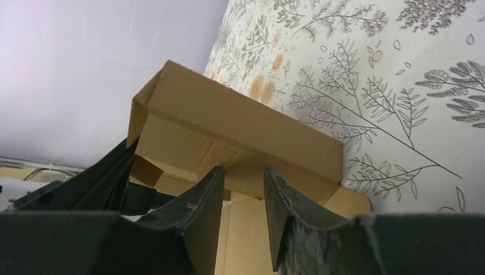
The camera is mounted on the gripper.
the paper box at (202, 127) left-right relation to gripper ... left
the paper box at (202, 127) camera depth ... 0.132 m
